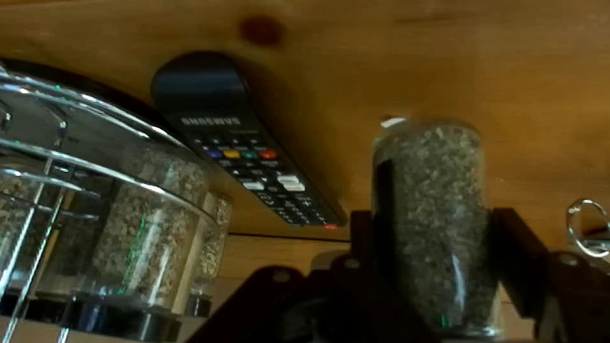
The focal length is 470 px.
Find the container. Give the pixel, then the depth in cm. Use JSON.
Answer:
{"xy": [433, 217], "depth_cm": 14.0}

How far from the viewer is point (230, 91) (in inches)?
7.15

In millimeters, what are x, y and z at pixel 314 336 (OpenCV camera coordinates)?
(3, 41, 118)

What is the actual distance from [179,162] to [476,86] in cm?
14.2

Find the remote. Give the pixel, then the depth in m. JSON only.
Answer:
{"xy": [251, 143], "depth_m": 0.206}

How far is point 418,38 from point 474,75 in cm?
2.9

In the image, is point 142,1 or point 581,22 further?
point 142,1

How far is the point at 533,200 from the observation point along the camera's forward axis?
0.868 ft

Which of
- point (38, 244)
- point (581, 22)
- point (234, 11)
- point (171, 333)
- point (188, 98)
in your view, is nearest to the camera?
point (581, 22)

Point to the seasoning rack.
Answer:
(74, 162)

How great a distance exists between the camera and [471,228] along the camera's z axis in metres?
0.14

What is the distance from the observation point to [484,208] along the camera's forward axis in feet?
0.49

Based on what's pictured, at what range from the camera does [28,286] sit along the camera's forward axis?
268 mm

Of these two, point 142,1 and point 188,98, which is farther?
point 188,98

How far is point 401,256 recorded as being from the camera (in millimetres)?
139

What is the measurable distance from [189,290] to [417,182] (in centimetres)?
15.3

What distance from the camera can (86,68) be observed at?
0.674ft

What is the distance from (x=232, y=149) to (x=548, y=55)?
0.13 m

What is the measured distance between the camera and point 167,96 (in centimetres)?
18.9

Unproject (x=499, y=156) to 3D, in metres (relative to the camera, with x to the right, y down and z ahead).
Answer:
(0.094, -0.007, 0.220)
